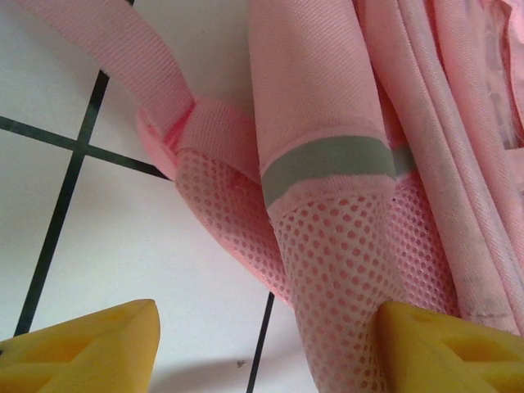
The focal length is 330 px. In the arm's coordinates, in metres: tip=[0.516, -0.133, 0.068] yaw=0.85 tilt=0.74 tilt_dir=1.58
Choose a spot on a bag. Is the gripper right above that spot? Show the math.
Bag: pixel (352, 246)
Spot straight below the gripper: (265, 316)
Error right in the image: about 0.010 m
Error up in the image: about 0.022 m
Image right, in the arm's axes = (cos(yaw), sin(yaw)) = (cos(0.85), sin(0.85)) = (0.660, 0.751)
Image up, in the arm's axes = (-sin(yaw), cos(yaw)) = (-0.751, 0.660)
Move = error right * image right + error up * image up = 0.010 * (0.660, 0.751) + 0.022 * (-0.751, 0.660) = (-0.010, 0.022) m
Goal = tip + move = (0.516, -0.133) + (-0.010, 0.022) = (0.506, -0.111) m
Distance to move = sqrt((-0.010)^2 + 0.022^2) = 0.024 m
Lined up (within 0.02 m)? 0.024 >= 0.02, so no
